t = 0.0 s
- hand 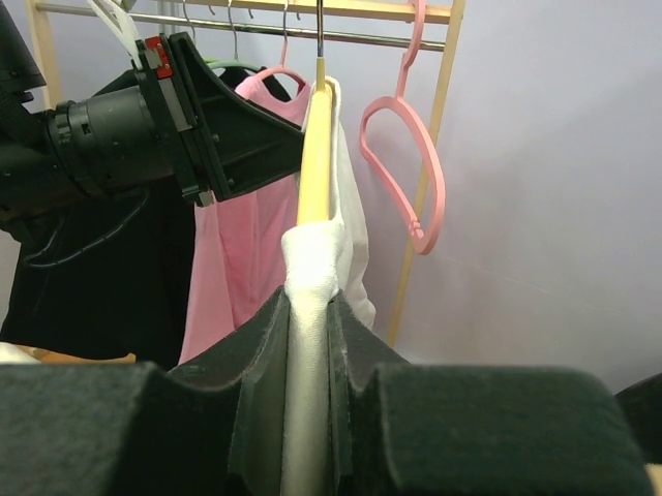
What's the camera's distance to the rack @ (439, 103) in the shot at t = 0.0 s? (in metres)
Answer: ~0.465 m
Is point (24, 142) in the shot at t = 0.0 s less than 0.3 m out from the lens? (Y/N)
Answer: Y
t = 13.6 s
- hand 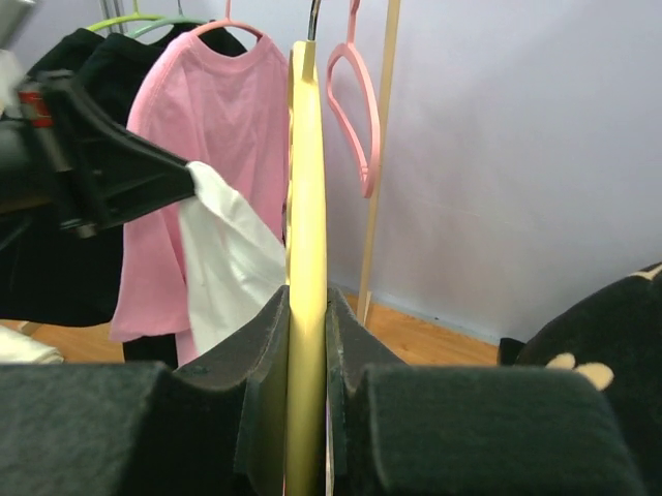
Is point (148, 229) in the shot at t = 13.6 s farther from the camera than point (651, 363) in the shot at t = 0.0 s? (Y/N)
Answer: N
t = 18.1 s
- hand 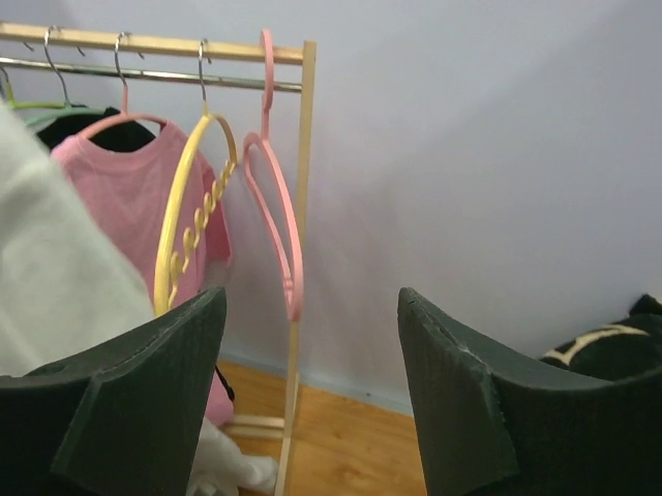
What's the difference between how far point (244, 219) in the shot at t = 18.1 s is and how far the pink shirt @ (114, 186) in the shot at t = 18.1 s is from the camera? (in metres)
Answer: ~0.301 m
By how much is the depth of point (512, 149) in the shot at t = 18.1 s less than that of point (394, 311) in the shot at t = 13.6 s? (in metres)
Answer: 0.274 m
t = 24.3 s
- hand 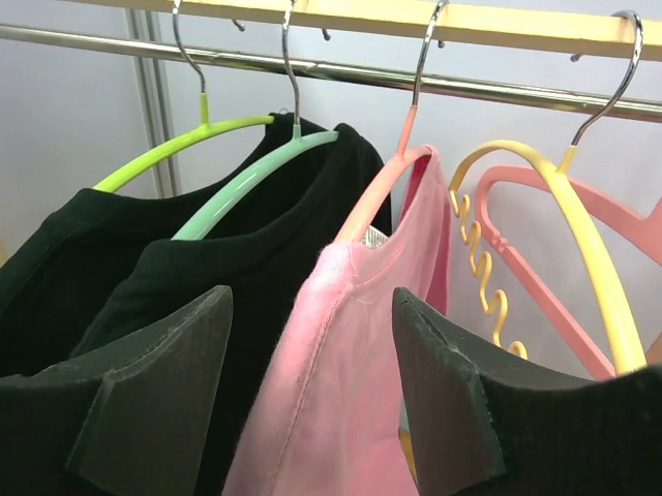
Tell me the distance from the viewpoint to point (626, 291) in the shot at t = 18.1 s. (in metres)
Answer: ~0.582 m
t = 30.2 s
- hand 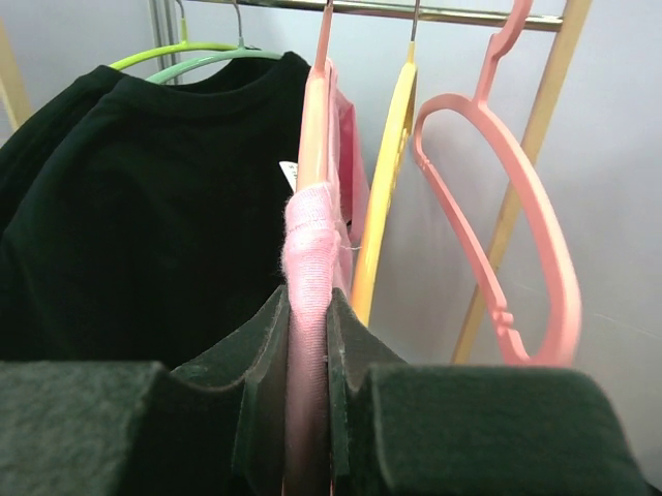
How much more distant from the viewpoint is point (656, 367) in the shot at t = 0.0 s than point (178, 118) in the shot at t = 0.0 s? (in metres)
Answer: ~0.359 m
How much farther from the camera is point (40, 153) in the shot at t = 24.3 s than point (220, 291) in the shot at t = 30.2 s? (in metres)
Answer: 0.125 m
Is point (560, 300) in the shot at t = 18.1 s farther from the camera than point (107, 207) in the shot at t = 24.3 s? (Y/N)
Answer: Y
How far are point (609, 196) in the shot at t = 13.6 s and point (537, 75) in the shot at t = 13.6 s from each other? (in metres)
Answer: ~0.208 m
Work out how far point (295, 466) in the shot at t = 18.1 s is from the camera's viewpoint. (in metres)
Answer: ~0.637 m
